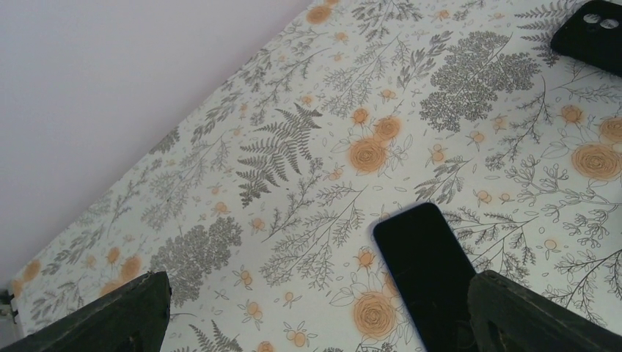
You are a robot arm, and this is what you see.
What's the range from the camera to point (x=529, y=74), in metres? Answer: Seen from the camera, point (x=529, y=74) lies at a depth of 0.356 metres.
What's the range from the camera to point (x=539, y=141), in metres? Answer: Seen from the camera, point (x=539, y=141) lies at a depth of 0.324 metres.
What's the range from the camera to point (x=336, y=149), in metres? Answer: Seen from the camera, point (x=336, y=149) lies at a depth of 0.388 metres.
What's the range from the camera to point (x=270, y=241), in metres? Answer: Seen from the camera, point (x=270, y=241) lies at a depth of 0.364 metres.
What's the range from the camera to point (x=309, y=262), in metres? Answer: Seen from the camera, point (x=309, y=262) lies at a depth of 0.341 metres.
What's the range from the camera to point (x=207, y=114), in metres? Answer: Seen from the camera, point (x=207, y=114) lies at a depth of 0.477 metres.
